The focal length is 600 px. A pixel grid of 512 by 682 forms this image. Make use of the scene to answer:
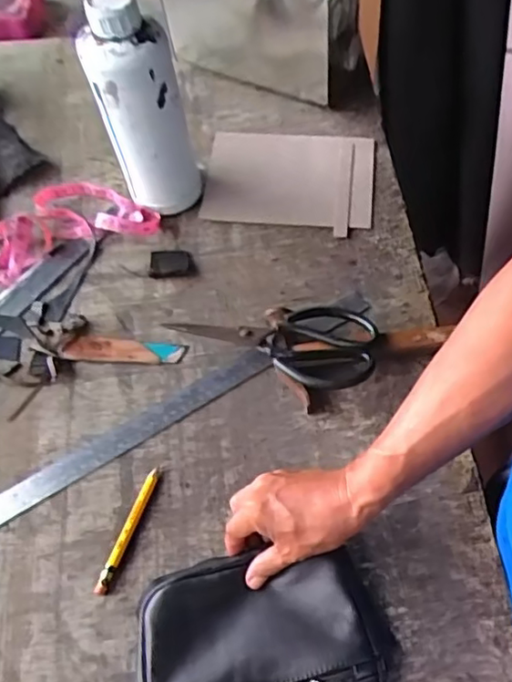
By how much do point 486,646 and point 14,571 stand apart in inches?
16.54

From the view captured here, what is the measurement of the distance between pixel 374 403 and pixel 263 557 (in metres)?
0.204

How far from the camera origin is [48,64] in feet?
3.220

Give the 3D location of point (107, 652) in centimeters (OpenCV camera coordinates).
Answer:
(-12.3, 26.3, 48.8)

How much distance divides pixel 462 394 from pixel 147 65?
44.9 centimetres

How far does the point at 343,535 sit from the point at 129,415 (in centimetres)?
27.5

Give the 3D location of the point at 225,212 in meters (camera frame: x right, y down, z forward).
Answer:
(-0.030, -0.147, 0.773)

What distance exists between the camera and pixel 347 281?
0.701 m

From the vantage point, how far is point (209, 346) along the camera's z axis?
0.661 meters

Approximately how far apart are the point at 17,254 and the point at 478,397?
56.8 cm

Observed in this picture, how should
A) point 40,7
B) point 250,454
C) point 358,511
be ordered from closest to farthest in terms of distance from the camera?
point 358,511, point 250,454, point 40,7

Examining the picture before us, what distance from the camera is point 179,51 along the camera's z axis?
3.133 feet

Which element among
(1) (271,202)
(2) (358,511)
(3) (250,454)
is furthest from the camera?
(1) (271,202)

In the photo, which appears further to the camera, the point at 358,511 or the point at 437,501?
the point at 437,501

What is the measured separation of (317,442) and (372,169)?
0.385 meters

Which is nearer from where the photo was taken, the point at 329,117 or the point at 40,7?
the point at 329,117

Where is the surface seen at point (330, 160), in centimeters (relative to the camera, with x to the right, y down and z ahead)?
(10.3, -22.7, 82.2)

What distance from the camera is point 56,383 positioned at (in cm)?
65.5

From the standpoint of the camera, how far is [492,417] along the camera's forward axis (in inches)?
15.27

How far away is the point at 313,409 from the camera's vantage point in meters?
0.602

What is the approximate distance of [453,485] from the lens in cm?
53.3

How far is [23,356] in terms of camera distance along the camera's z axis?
681 mm
